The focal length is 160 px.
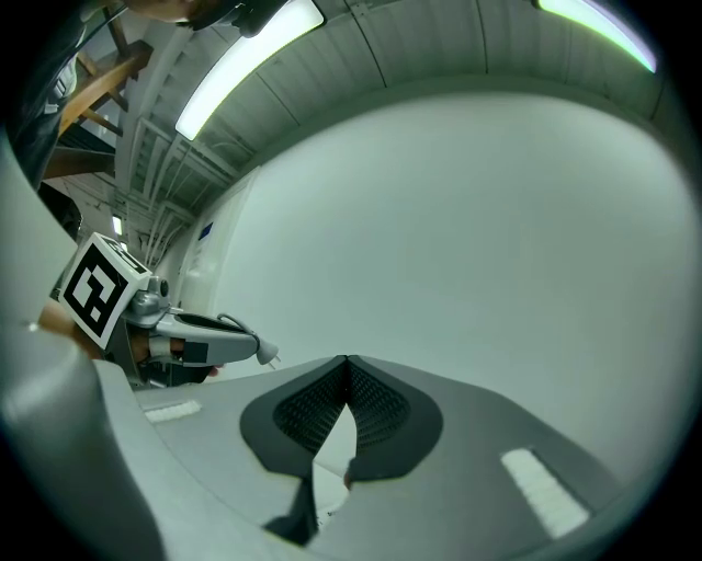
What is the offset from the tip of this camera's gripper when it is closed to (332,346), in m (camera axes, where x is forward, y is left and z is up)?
(0.263, 0.035, -0.109)

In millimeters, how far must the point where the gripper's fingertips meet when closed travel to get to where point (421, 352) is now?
251

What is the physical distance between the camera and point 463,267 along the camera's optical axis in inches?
11.74

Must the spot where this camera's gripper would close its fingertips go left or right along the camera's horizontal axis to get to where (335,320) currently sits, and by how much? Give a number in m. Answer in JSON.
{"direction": "left", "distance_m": 0.030}

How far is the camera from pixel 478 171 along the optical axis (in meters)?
0.329

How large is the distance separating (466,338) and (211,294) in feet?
3.535

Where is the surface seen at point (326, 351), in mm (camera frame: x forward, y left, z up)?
(372, 58, -175)

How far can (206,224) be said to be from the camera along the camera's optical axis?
1169 millimetres

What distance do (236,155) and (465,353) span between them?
1.947m

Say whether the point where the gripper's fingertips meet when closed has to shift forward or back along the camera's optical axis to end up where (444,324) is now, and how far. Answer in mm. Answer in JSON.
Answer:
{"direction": "forward", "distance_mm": 180}

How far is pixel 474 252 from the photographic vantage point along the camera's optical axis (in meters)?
0.295

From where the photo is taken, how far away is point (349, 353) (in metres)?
0.350

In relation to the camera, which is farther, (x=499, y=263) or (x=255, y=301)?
(x=255, y=301)

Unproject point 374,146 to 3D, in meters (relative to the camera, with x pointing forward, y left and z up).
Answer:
(0.513, -0.088, 0.486)

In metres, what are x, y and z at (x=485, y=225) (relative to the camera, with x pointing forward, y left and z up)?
(0.297, -0.297, 0.116)

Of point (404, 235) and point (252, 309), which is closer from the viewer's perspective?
point (404, 235)

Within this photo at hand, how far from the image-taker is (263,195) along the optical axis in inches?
29.49

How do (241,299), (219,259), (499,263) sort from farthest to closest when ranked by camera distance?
(219,259), (241,299), (499,263)

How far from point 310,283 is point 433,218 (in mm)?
355

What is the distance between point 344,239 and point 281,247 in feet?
0.828

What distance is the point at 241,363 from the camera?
496mm

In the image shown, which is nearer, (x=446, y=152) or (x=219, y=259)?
(x=446, y=152)

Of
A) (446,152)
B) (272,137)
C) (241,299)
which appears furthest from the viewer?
(272,137)

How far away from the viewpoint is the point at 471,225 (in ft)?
1.021

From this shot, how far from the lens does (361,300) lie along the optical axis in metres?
0.374

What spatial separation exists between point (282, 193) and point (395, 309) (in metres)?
0.685

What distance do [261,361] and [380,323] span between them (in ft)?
0.789
